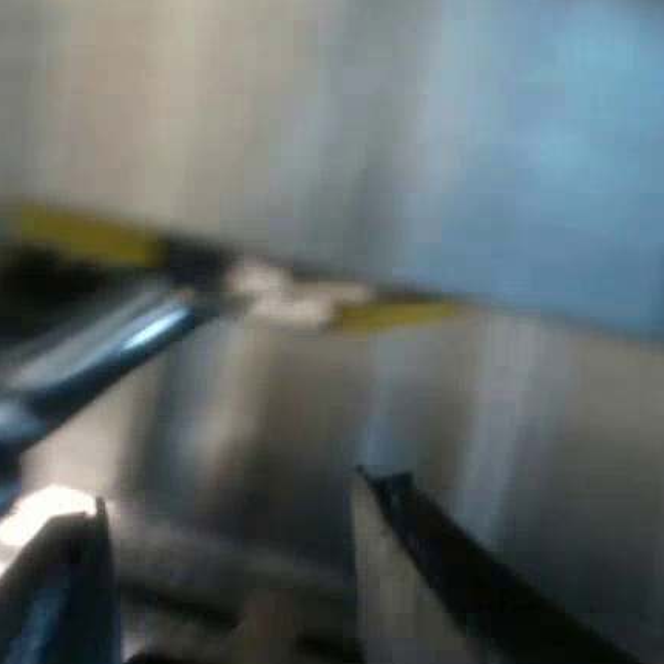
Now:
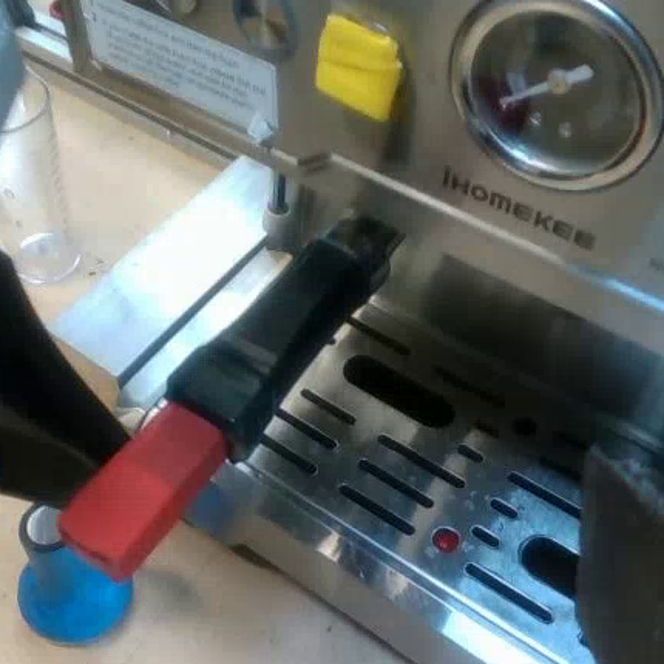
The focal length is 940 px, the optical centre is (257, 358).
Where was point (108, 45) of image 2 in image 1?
out of view
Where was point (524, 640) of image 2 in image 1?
out of view
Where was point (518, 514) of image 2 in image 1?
out of view
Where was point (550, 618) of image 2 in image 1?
out of view
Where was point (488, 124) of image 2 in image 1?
out of view
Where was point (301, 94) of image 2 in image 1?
out of view
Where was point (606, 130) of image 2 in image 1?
out of view
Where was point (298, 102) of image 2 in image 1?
out of view
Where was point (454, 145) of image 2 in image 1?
out of view
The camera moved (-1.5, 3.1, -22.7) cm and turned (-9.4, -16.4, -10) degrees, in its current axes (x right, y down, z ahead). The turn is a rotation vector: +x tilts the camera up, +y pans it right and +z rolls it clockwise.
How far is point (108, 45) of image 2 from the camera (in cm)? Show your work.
In image 1: out of view, so can't triangulate
Depth ~ 28.2 cm
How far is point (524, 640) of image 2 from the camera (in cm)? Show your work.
In image 1: out of view, so can't triangulate
Depth ~ 35.6 cm
